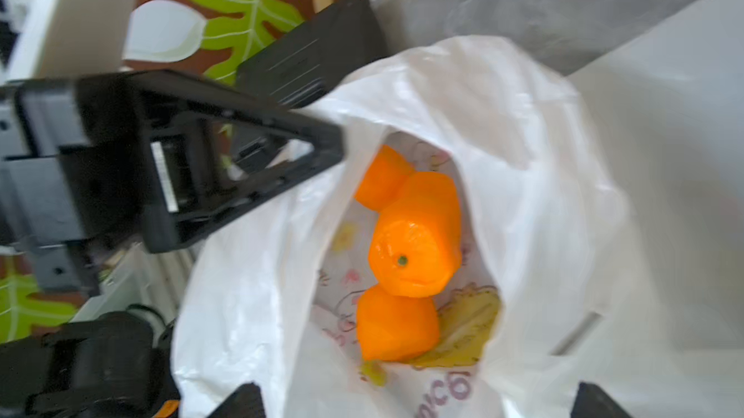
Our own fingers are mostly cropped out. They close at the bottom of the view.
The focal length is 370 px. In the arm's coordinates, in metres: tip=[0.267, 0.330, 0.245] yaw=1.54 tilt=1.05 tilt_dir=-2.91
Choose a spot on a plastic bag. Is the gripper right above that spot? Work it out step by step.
Plastic bag: pixel (520, 120)
Spot straight below the gripper: (512, 416)
Offset right in the image: about 0.032 m
Offset up in the image: about 0.113 m
Image right, in the arm's axes = (cos(yaw), sin(yaw)) = (cos(1.54), sin(1.54)) = (0.031, 1.000)
Image up, in the arm's axes = (-sin(yaw), cos(yaw)) = (-1.000, 0.031)
Move = offset right * image right + offset up * image up = 0.032 * (0.031, 1.000) + 0.113 * (-1.000, 0.031) = (-0.112, 0.036) m
New position = tip + move = (0.267, 0.330) + (-0.112, 0.036) = (0.155, 0.366) m
Distance to move = sqrt((-0.112)^2 + 0.036^2) = 0.118 m
Lined up (within 0.02 m)? 0.118 >= 0.02, so no
